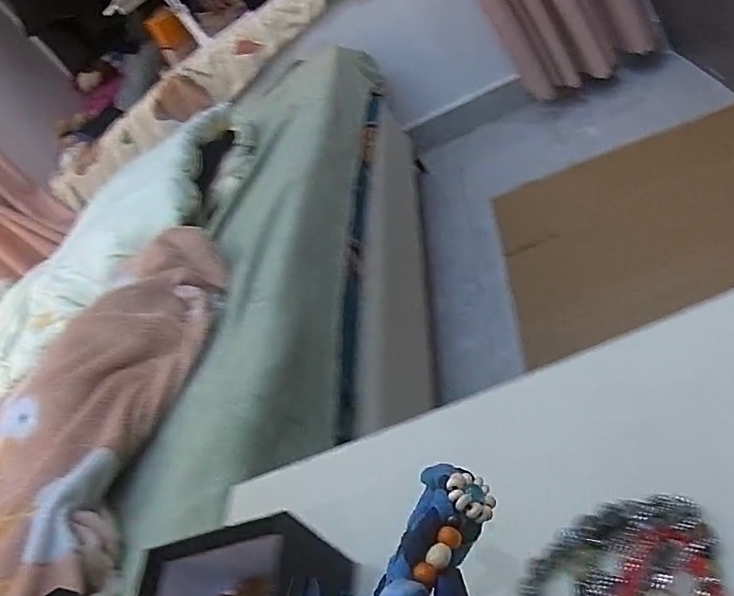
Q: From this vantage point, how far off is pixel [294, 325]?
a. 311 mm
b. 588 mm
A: b
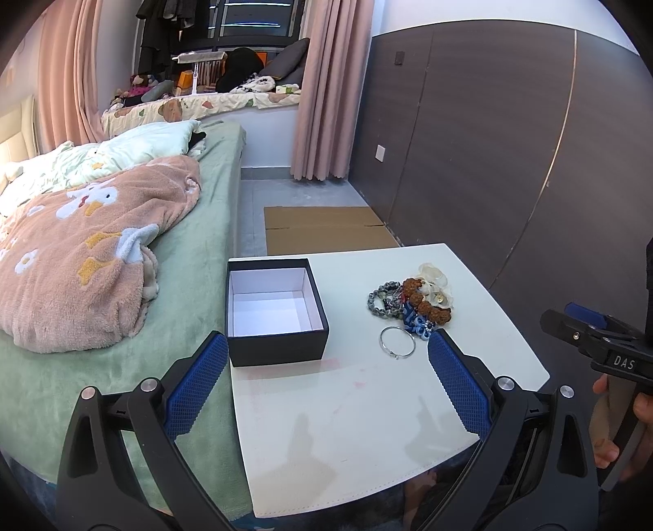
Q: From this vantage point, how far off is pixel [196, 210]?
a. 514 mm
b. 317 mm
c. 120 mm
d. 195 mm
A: a
